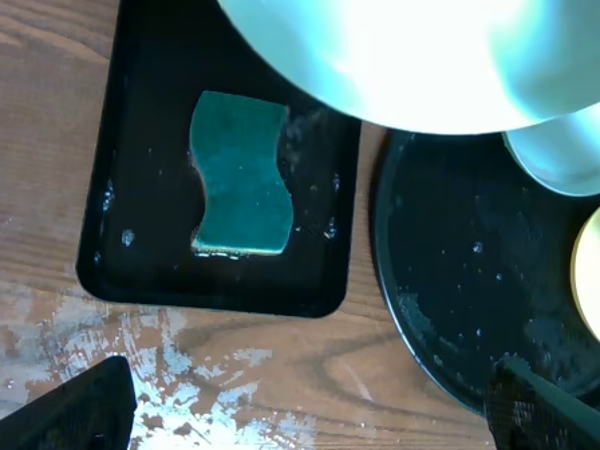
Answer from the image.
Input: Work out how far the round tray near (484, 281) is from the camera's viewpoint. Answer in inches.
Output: 15.5 inches
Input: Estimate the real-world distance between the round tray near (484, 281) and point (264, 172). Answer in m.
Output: 0.225 meters
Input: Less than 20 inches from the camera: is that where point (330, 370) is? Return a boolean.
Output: true
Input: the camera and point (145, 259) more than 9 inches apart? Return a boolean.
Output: true
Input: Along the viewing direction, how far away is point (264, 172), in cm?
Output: 33.5 centimeters
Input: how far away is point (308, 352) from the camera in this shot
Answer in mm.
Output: 354 millimeters
